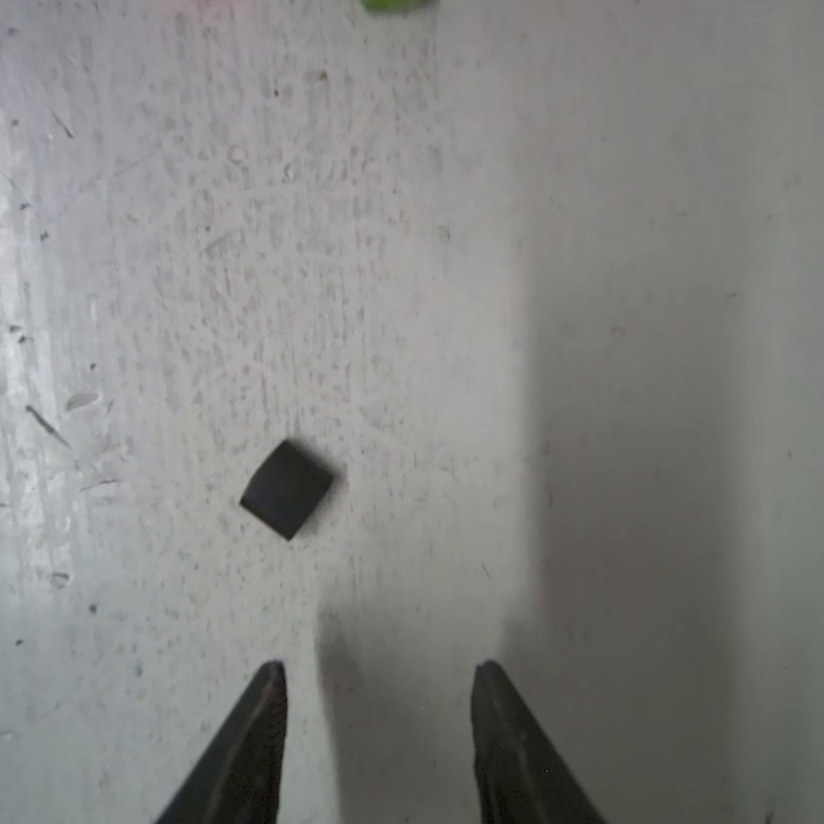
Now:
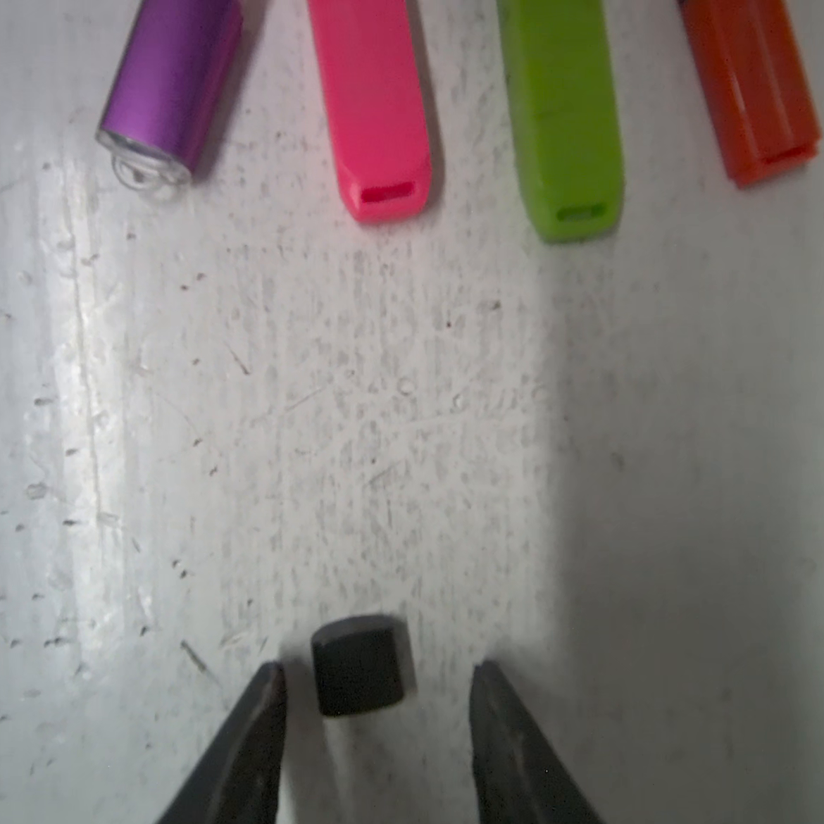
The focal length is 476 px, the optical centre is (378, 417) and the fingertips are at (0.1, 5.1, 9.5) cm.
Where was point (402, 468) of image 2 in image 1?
[237, 237]
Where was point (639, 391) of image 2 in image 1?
[465, 168]
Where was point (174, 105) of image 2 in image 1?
out of view
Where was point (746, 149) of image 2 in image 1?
out of view
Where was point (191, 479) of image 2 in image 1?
[21, 244]
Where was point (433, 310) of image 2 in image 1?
[260, 78]
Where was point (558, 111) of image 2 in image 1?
out of view
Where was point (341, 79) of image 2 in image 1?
out of view
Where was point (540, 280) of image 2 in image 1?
[365, 51]
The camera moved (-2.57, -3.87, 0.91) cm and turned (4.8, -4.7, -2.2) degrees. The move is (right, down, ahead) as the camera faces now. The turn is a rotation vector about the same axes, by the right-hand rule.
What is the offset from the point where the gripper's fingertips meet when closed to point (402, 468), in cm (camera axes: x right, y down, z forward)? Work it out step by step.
Same point in image 1: (237, 237)
Lens distortion: small
Corrected for the turn = (237, 237) rotated by (-4.8, 4.7, 2.2) degrees = (288, 280)
Shift in y = 280 - 468 = -188 px
Pixels from centre = 280 - 417 = -137 px
Depth = (focal length * move down - pixels from centre * move ahead) / shift = (476 * (-3.87) - (-137) * 0.91) / (-188) = (-1842.12 - (-124.67)) / (-188) = -1717.45 / (-188) = 9.1 cm
Right of the camera = (x - centre x) * depth / focal length = (402 - 378) * 9.1 / 476 = 0.5 cm
Down from the camera = (y - centre y) * depth / focal length = (468 - 417) * 9.1 / 476 = 1.0 cm
From the fingertips = (right, down, depth) - fingertips = (0.5, 1.0, 9.1) - (0.1, 5.1, 9.5) = (0.4, -4.1, -0.4) cm
If I closed now, would that point be between the fingertips? no
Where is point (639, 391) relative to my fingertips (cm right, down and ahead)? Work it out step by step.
Same point in image 1: (465, 168)
Lens distortion: small, but non-square pixels can throw off triangulation
Depth by eye ≈ 10.3 cm
Right of the camera = (x - centre x) * depth / focal length = (639 - 378) * 10.3 / 476 = 5.6 cm
Down from the camera = (y - centre y) * depth / focal length = (391 - 417) * 10.3 / 476 = -0.6 cm
From the fingertips = (right, down, depth) - fingertips = (5.6, -0.6, 10.3) - (0.1, 5.1, 9.5) = (5.5, -5.7, 0.8) cm
If I closed now, would that point be between the fingertips? no
